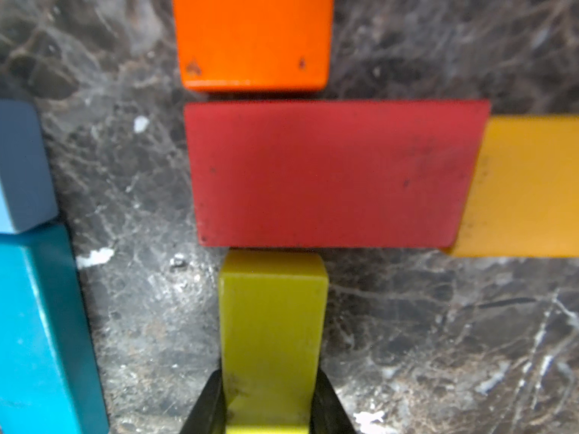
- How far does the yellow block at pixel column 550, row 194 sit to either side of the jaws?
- right: 2.5in
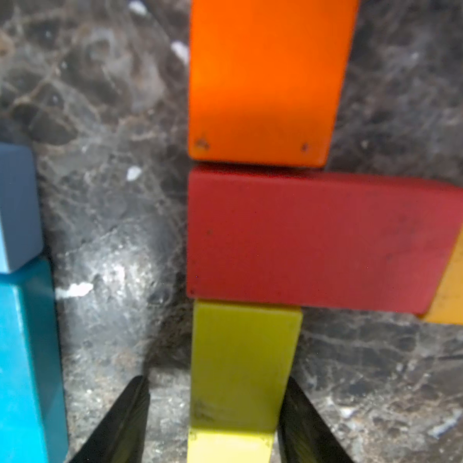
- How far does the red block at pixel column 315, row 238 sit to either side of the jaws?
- right: 0.9in
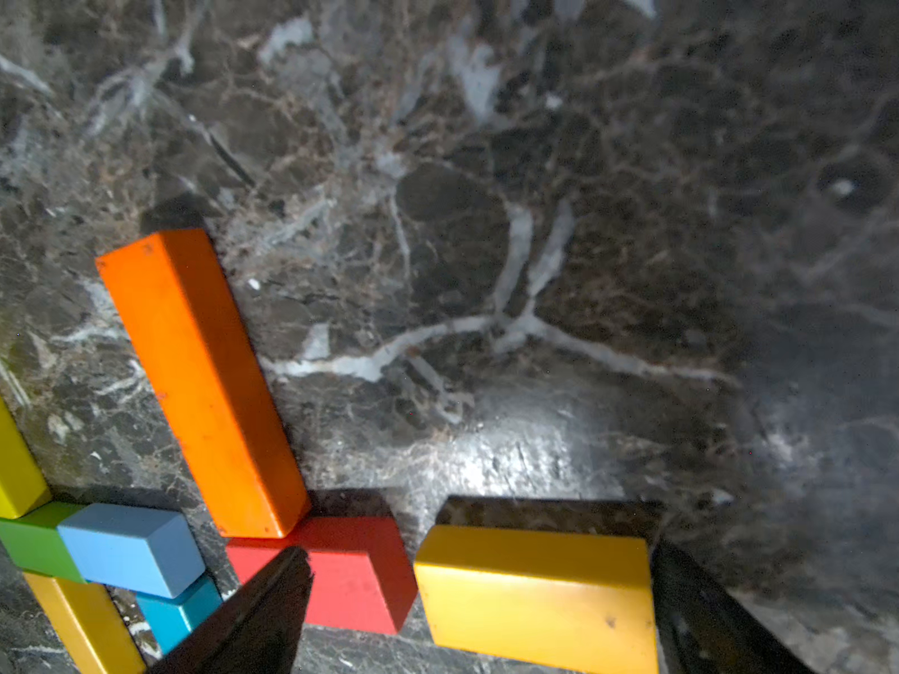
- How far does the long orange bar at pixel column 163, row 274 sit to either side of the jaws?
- left: 3.3in
